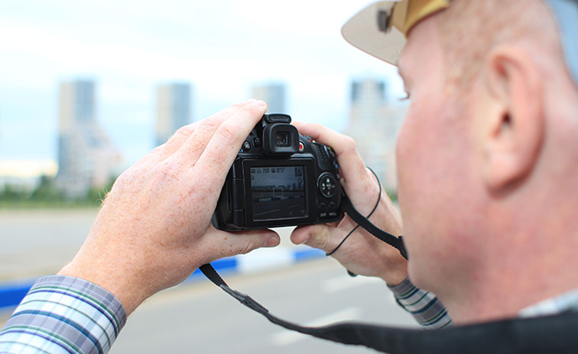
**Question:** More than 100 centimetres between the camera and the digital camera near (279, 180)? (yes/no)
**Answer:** No

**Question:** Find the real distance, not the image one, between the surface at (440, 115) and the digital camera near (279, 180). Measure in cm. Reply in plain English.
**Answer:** Roughly 24.1 centimetres in a straight line.

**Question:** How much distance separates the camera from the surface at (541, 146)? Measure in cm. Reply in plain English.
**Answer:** Looks like 36.1 centimetres.

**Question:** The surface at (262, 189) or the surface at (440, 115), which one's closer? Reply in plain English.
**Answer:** It's the surface at (440, 115).

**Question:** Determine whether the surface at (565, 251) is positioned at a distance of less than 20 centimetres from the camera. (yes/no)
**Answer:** No

